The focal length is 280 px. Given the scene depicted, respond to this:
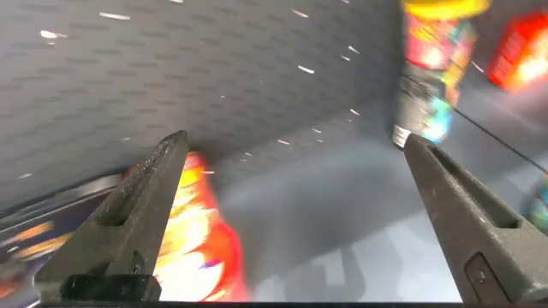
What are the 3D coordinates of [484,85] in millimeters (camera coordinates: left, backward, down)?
(-362, -473, -123)

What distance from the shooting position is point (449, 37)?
0.30m

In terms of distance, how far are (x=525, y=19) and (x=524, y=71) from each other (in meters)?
0.08

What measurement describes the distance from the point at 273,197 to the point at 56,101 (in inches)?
10.44

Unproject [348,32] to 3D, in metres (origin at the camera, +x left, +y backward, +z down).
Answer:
(-0.085, -0.311, -0.139)

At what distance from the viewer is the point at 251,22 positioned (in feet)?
0.88

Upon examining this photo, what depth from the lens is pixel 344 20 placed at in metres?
0.30

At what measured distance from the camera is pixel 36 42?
0.22 metres

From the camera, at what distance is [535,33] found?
1.294ft

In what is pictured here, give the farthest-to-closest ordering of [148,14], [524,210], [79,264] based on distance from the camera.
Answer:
[524,210] → [148,14] → [79,264]

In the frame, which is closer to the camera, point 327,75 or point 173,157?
point 173,157

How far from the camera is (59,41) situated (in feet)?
0.73

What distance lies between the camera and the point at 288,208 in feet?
1.24

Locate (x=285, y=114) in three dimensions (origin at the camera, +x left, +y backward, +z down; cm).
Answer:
(-1.8, -35.9, -5.6)

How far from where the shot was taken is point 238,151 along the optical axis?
0.38 meters

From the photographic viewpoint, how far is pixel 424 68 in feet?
1.11

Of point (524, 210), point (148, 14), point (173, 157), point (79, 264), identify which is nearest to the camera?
point (79, 264)

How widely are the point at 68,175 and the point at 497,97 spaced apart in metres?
0.62

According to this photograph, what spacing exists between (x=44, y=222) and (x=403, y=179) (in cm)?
42.5

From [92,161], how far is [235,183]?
183mm

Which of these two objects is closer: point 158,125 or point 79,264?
point 79,264

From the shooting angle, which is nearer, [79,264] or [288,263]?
[79,264]

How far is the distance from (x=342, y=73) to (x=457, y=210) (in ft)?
0.95
